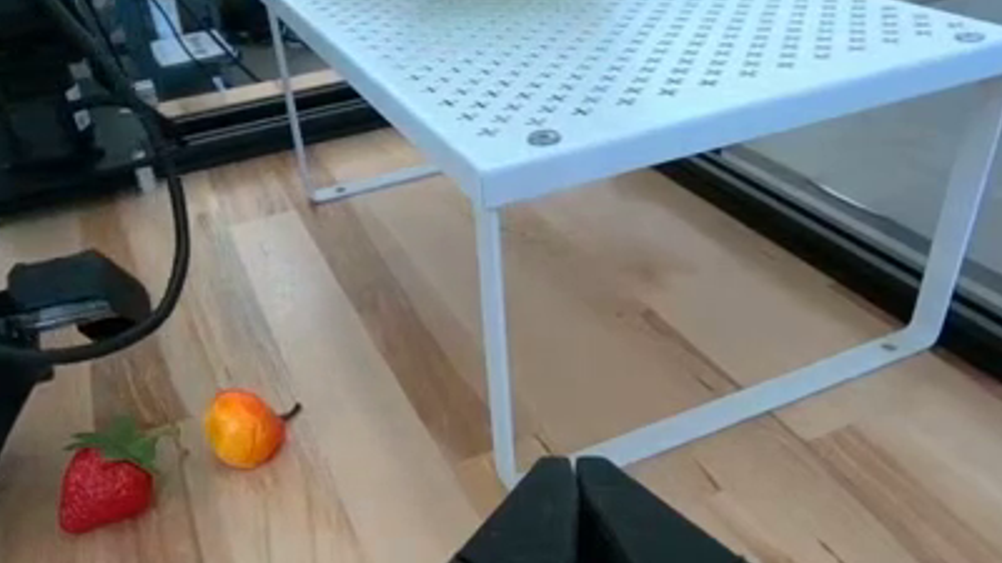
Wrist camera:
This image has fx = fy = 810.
(1) Pulling the strawberry at <108, 481> toward the side edge of the photo it's closest to: left or right?
Solution: Left.
(2) If you ran np.flipud on the photo, which side would the small round orange fruit at <241, 421> appear on, right or left?
Solution: Left.
(3) To move the strawberry at <108, 481> off the picture by the shortest route, should it be slid right or left?
Solution: Left.
